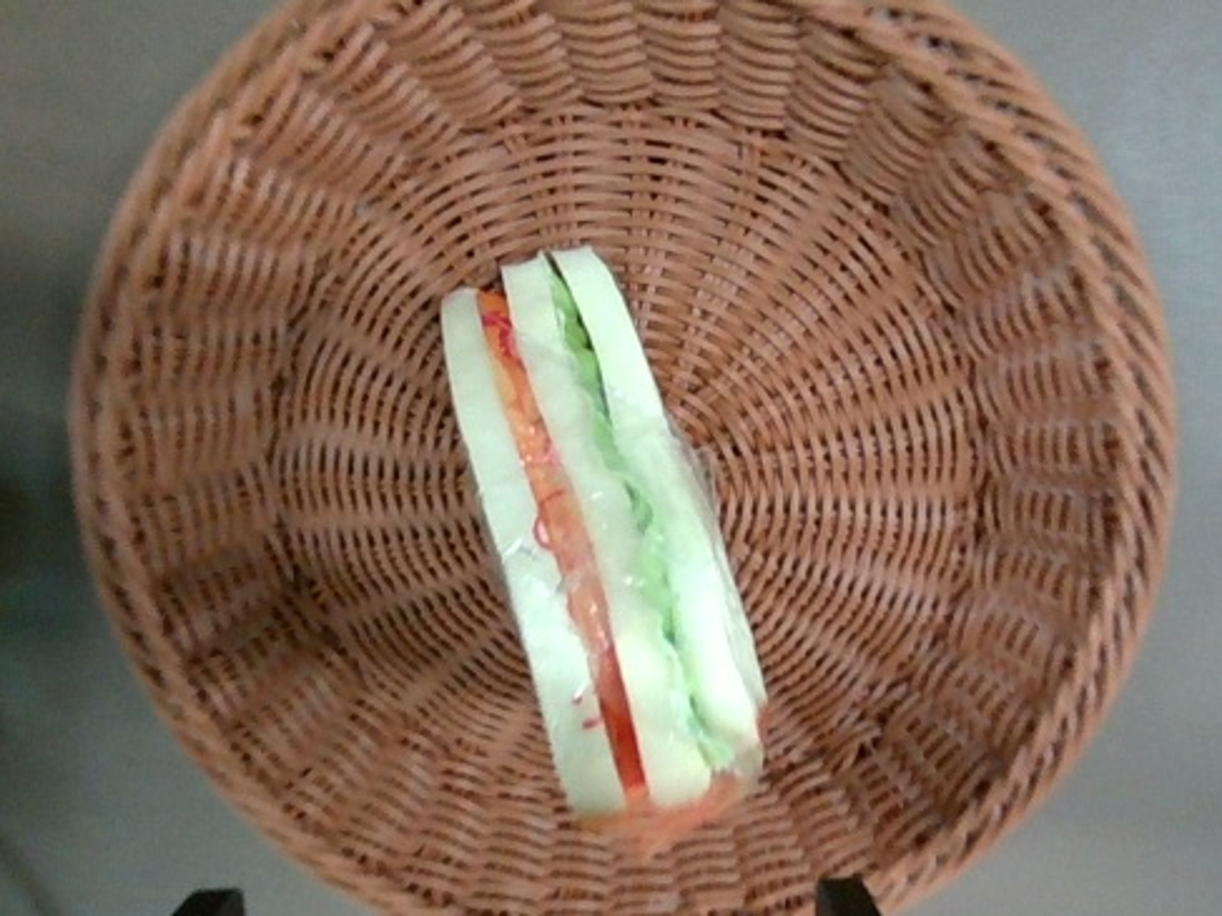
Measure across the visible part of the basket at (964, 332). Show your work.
True span ≈ 29.2 cm
Edges: (74, 464), (1173, 464)
Span in the image = 1173 - 74 = 1099 px
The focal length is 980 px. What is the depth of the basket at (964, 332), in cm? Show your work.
Distance from the camera = focal length * true span / span in the image = 980 * 29.2 / 1099 = 26.0 cm
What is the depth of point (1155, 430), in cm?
24.7
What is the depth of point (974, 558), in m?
0.30
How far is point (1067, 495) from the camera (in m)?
0.27
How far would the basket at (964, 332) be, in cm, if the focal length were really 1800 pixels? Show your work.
Distance from the camera = focal length * true span / span in the image = 1800 * 29.2 / 1099 = 47.8 cm
